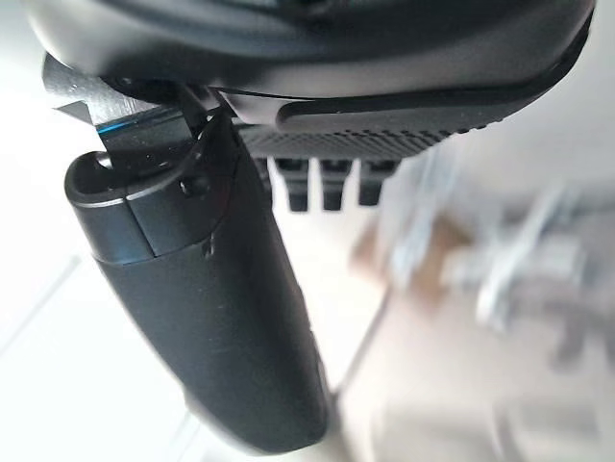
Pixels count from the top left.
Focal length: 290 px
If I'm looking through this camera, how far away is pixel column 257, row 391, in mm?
The range from the camera to pixel column 257, row 391 is 77 mm.

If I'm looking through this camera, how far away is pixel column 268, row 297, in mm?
The range from the camera to pixel column 268, row 297 is 70 mm.

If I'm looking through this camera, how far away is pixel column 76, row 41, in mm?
The range from the camera to pixel column 76, row 41 is 42 mm.

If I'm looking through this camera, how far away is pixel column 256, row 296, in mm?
The range from the camera to pixel column 256, row 296 is 68 mm.

